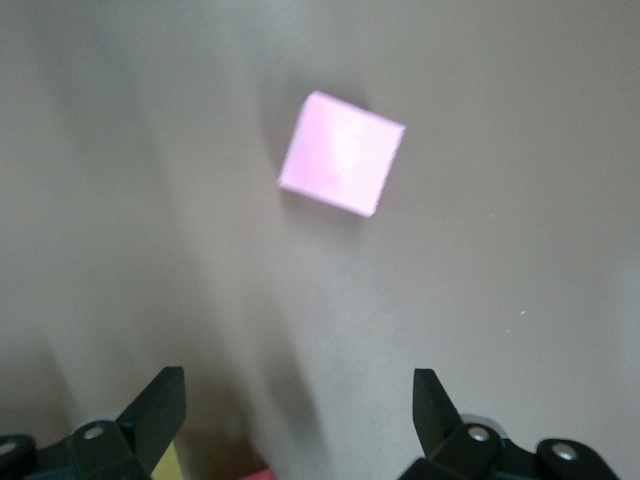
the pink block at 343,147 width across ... 6.5 cm.
